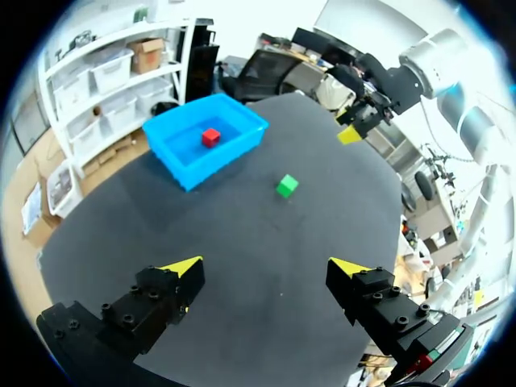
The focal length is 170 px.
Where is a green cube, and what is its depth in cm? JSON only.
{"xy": [287, 185], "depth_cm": 34.0}
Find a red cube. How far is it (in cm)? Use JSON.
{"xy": [210, 136], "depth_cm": 34.1}
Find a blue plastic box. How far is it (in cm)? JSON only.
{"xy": [174, 132], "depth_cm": 33.9}
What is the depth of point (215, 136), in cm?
34.5
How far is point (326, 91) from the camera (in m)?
1.60
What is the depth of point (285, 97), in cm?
64.4
